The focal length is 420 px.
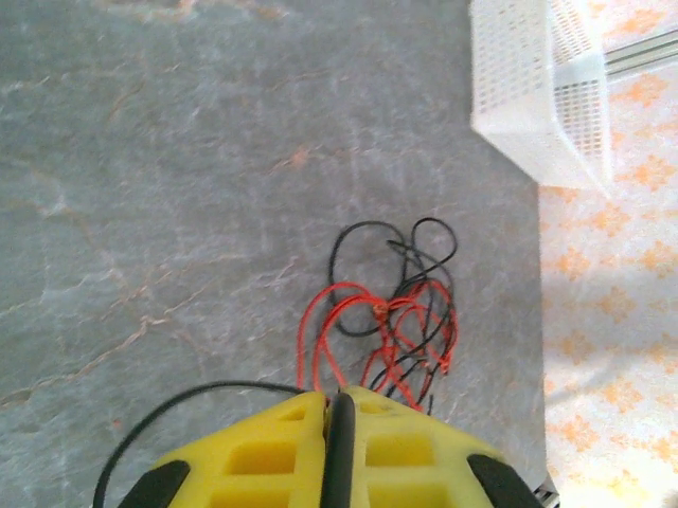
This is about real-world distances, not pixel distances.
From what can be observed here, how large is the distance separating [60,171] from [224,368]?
0.131 meters

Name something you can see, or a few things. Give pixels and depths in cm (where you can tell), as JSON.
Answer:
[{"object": "black cable", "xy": [199, 391]}, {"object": "grey table", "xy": [160, 191], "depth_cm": 22.0}]

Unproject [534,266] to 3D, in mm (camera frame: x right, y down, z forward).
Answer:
(326, 18, 674)

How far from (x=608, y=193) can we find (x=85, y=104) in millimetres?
687

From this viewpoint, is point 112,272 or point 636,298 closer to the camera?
point 112,272

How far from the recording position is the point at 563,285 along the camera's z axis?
73.3 cm

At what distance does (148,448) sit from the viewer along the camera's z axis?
207 mm

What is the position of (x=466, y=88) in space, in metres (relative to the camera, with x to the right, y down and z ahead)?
(0.166, -0.209, 0.520)

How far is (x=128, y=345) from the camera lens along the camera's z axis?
0.203 m

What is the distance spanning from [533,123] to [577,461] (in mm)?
571

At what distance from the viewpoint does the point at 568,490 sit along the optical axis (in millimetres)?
687

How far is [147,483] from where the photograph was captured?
0.190 feet

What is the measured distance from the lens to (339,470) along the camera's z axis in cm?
6.1

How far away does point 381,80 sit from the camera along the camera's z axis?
1.249ft

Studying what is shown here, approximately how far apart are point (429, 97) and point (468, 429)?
369 millimetres

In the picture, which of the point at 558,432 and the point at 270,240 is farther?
the point at 558,432

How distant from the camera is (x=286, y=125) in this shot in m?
0.290

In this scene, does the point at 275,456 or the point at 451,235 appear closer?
the point at 275,456
